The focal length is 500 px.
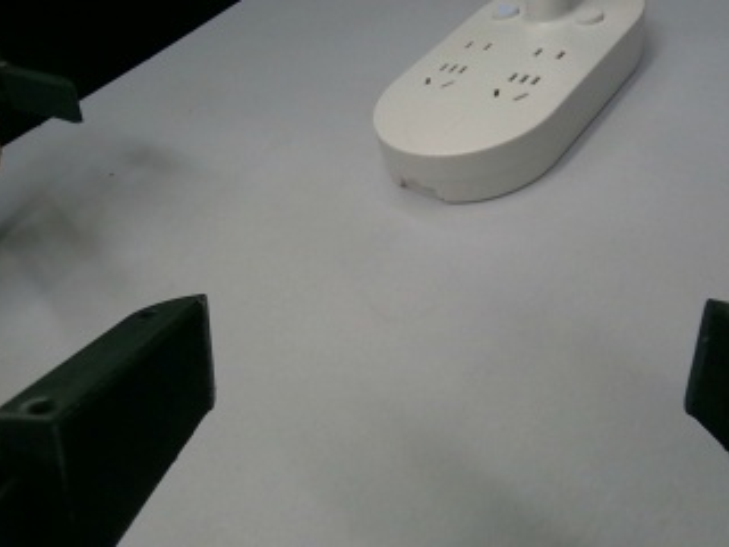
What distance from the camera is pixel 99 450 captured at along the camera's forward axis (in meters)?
0.065

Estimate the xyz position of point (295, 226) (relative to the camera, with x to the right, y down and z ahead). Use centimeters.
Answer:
(-3.7, -2.5, 27.1)

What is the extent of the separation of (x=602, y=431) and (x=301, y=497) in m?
0.103

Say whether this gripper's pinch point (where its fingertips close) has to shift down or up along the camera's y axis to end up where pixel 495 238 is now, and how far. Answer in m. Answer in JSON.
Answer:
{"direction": "up", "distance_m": 0.022}

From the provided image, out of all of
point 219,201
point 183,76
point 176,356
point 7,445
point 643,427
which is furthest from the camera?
point 183,76

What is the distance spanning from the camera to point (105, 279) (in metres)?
0.298

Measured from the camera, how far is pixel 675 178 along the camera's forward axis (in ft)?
0.671

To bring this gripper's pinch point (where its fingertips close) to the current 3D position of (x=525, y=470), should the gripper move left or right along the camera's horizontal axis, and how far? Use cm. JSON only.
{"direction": "right", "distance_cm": 3.4}

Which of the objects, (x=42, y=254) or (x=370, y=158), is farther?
(x=42, y=254)

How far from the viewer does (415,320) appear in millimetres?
204

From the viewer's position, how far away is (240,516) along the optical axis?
17.7 centimetres

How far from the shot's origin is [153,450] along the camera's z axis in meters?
0.076

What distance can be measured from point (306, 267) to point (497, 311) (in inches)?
3.90

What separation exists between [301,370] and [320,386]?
0.041 feet

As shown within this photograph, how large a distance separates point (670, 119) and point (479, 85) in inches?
3.70

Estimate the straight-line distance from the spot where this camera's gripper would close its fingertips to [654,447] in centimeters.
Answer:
9.1

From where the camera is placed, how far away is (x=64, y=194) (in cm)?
38.5

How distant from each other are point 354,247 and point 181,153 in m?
0.194

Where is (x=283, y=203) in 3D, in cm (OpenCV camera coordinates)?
(-4.6, -4.0, 28.7)

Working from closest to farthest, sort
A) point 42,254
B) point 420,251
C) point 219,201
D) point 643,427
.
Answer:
point 643,427 < point 420,251 < point 219,201 < point 42,254

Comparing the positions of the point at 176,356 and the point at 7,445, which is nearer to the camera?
the point at 7,445

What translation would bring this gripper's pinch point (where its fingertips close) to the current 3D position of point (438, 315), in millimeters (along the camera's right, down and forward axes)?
(14, 11, 91)

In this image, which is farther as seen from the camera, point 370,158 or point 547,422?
point 370,158

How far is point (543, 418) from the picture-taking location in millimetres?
161

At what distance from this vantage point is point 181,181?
1.128ft

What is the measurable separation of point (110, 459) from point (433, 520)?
0.116 m

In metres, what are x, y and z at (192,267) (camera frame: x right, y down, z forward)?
(-0.094, -0.003, 0.278)
